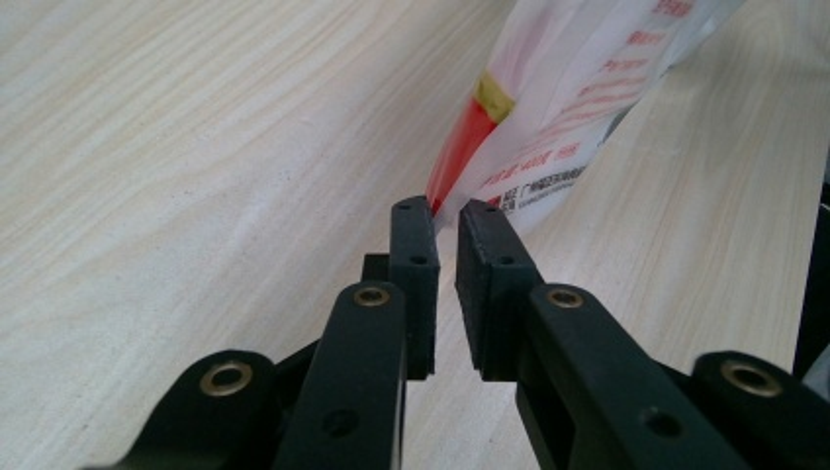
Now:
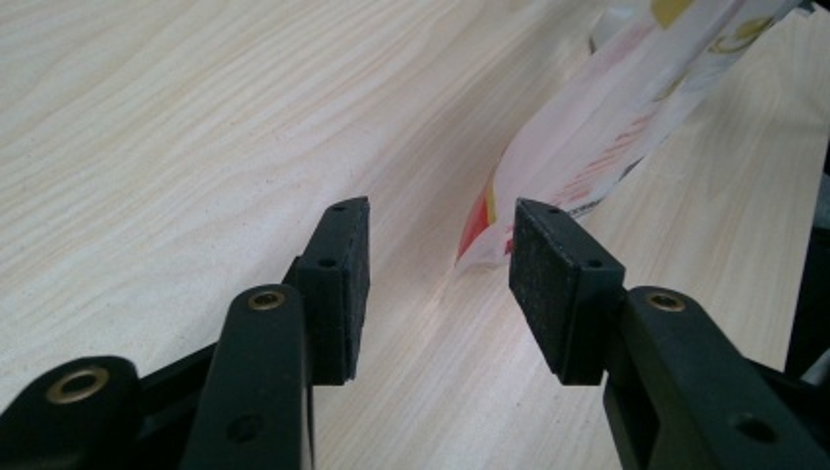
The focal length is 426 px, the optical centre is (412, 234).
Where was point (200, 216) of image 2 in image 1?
[102, 242]
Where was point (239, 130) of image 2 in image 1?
[151, 131]
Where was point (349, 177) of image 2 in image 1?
[286, 180]
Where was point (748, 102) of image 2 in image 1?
[750, 60]
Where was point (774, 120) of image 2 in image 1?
[778, 78]
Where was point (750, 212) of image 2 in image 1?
[753, 188]
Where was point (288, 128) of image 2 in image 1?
[211, 124]
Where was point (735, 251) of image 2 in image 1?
[736, 235]
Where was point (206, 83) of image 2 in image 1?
[108, 75]
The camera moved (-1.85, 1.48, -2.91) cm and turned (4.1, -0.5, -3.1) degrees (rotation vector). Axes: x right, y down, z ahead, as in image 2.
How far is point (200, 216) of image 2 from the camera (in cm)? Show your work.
Match in image 1: (102, 242)
Lens distortion: small
Without the rotation = (102, 242) rotated by (-4.1, 0.5, 3.1) degrees = (106, 256)
Parallax in x = 106 - 200 = -94 px
Pixels from centre = 106 - 412 = -306 px
Depth = (focal length × move right - pixels from centre × move ahead) / parallax = (426 × (-1.85) - (-306) × (-2.91)) / (-94) = (-788.1 - 890.46) / (-94) = -1678.56 / (-94) = 17.9 cm
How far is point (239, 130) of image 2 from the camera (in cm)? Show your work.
Match in image 1: (151, 131)
Lens distortion: small
Without the rotation = (151, 131) rotated by (-4.1, 0.5, 3.1) degrees = (165, 150)
Parallax in x = 165 - 239 = -74 px
Pixels from centre = 165 - 412 = -247 px
Depth = (focal length × move right - pixels from centre × move ahead) / parallax = (426 × (-1.85) - (-247) × (-2.91)) / (-74) = (-788.1 - 718.77) / (-74) = -1506.87 / (-74) = 20.4 cm
